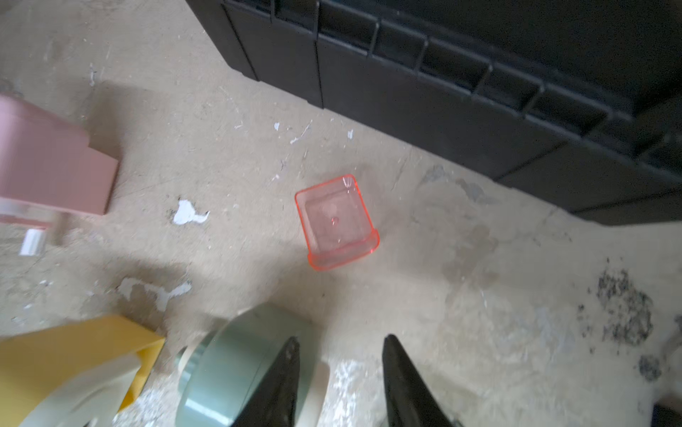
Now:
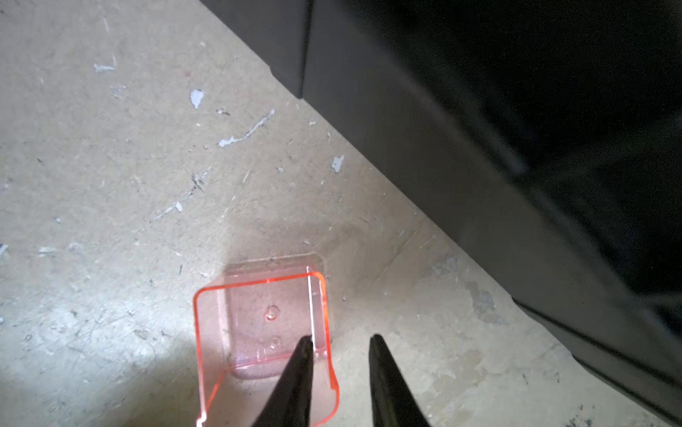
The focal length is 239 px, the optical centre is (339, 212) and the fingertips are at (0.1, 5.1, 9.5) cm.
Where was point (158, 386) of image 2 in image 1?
[282, 274]
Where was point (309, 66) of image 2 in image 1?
[323, 85]
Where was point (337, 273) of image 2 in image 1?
[367, 191]
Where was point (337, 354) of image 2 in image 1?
[380, 240]
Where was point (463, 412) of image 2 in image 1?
[490, 274]
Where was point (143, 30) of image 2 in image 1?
[251, 107]
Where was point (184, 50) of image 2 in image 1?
[268, 108]
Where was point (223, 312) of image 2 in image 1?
[308, 225]
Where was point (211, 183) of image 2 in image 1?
[289, 162]
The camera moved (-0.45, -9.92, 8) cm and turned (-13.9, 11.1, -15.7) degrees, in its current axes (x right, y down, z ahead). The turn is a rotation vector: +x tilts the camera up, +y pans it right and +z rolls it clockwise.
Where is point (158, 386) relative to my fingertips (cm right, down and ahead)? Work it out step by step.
Match in image 1: (282, 274)
Lens distortion: small
Corrected for the turn = (282, 274) rotated by (13.9, -11.1, 15.7) degrees = (225, 193)
Shift in y = 193 − 386 = -193 px
Pixels from centre = 193 − 212 = -19 px
Depth = (focal length × move down − pixels from centre × move ahead) ÷ shift = (239 × (-9.92) − (-19) × 8) ÷ (-193) = (-2370.88 − (-152)) ÷ (-193) = -2218.88 ÷ (-193) = 11.5 cm
Right of the camera ≈ -8.7 cm
Down from the camera ≈ 7.8 cm
From the fingertips = (right, down, depth) − fingertips = (-8.7, 7.8, 11.5) − (0.1, 5.1, 9.5) = (-8.8, 2.7, 2.0) cm
Is that point where the fingertips would close? no
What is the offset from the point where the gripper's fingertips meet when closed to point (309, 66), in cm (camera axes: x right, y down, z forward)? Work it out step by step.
Match in image 1: (323, 85)
Lens distortion: small, but non-square pixels can throw off triangulation
Depth by eye ≈ 7.7 cm
Right of the camera ≈ -1.0 cm
Down from the camera ≈ -4.4 cm
From the fingertips = (right, down, depth) − fingertips = (-1.0, -4.4, 7.7) − (0.1, 5.1, 9.5) = (-1.1, -9.5, -1.8) cm
Is that point where the fingertips would close? no
